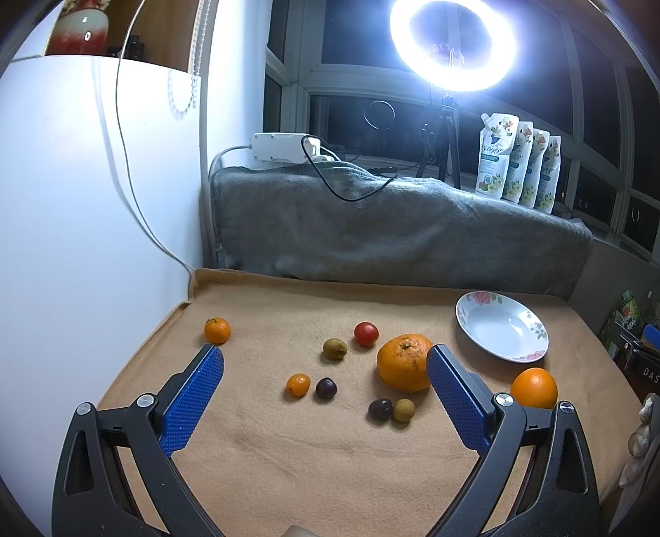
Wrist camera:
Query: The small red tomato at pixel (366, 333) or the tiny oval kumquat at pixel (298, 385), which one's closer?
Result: the tiny oval kumquat
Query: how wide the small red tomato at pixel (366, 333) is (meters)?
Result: approx. 0.034m
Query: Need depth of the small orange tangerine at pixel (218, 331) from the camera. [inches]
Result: approx. 12.2in
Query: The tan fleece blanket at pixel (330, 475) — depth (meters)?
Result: approx. 0.174m
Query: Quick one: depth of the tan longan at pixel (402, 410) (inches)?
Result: approx. 8.7in
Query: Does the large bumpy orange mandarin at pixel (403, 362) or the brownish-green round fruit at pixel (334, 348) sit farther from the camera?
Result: the brownish-green round fruit
